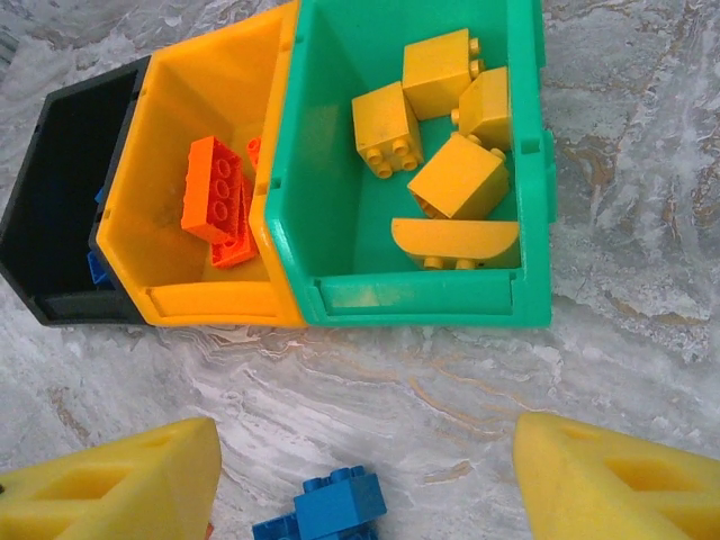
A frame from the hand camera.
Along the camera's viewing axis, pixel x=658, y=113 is twenty-two centimetres out.
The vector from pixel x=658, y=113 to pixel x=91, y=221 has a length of forty-one centimetres.
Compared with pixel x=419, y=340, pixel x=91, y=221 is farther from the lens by thirteen centimetres.
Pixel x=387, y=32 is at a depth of twenty-five centimetres.
